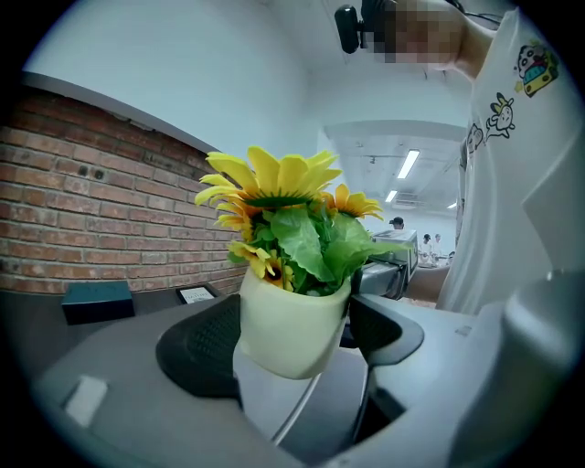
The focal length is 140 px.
**Determine whether the spot at (369, 329) is positioned at a distance of less than 6 centimetres from the camera.
A. No B. Yes**
A

**Estimate how far from the lens the spot at (190, 202) is.
A. 11.9 centimetres B. 5.4 centimetres C. 56.2 centimetres D. 25.8 centimetres**
C

**Which is farther out, the spot at (240, 328) or the spot at (199, 184)?
A. the spot at (199, 184) B. the spot at (240, 328)**
A

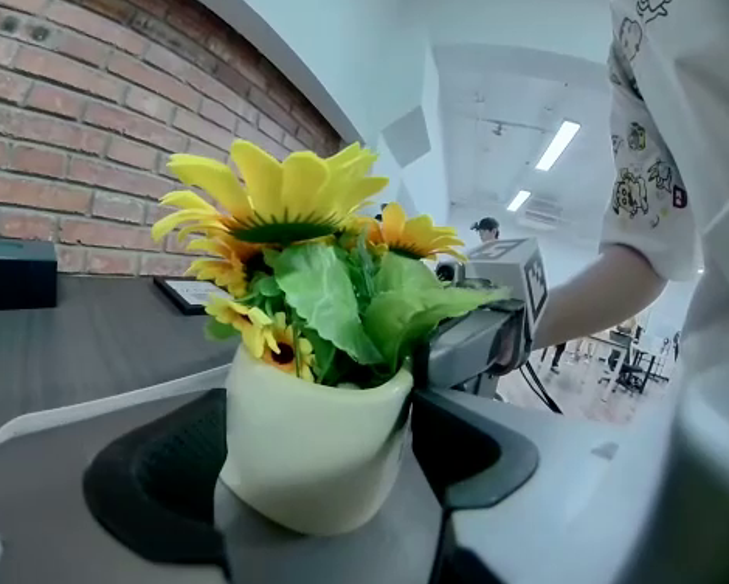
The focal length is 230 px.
**Determine whether the spot at (512, 190) is positioned at a distance of less than 200 centimetres from the camera.
A. Yes B. No**
B

**Estimate how far from the lens the spot at (205, 142) is.
A. 42.4 centimetres B. 20.8 centimetres**
A

**Which is farther out, the spot at (385, 229) or the spot at (480, 171)?
A. the spot at (385, 229) B. the spot at (480, 171)**
B

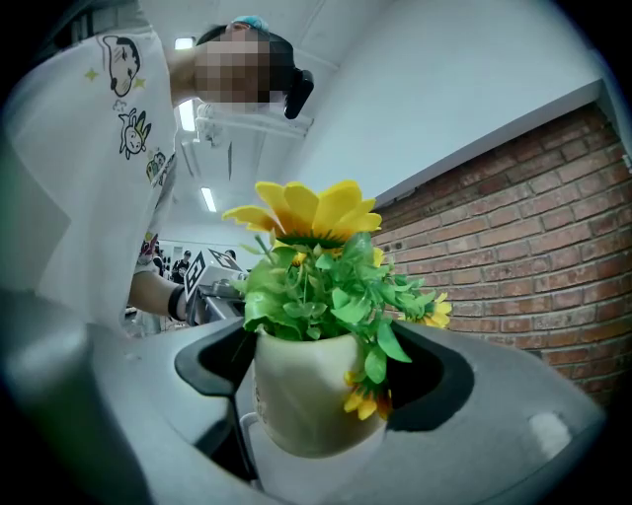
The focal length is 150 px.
**Determine whether the spot at (263, 313) is positioned at a distance of less than 18 centimetres from the camera.
A. Yes B. No**
A

**Estimate how far from the lens the spot at (367, 253) is.
A. 9.9 centimetres B. 19.9 centimetres**
A

**Which is farther out, the spot at (427, 235) or the spot at (362, 136)?
A. the spot at (427, 235) B. the spot at (362, 136)**
B

